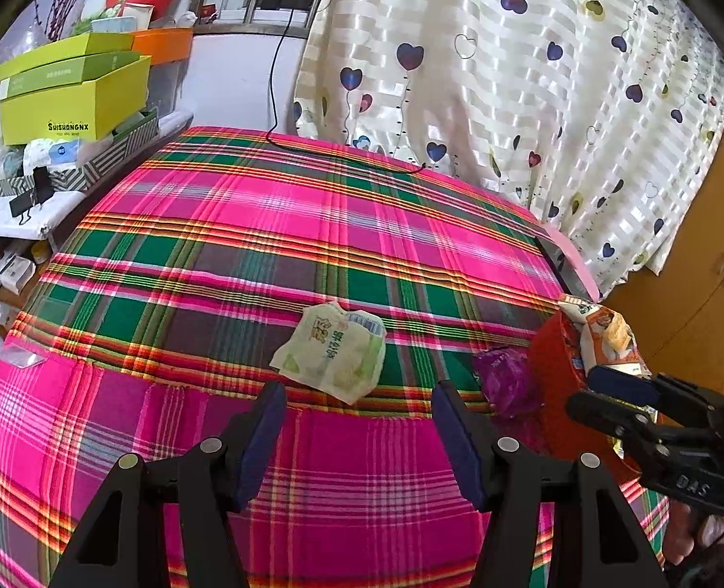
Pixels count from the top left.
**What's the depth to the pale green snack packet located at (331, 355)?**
7.1 inches

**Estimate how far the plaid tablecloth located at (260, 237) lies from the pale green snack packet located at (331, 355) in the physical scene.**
5.8 inches

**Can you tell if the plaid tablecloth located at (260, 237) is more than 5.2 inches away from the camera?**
Yes

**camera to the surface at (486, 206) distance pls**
20.6 inches

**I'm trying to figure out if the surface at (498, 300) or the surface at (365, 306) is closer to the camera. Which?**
The surface at (365, 306)

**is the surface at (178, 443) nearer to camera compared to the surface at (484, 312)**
Yes

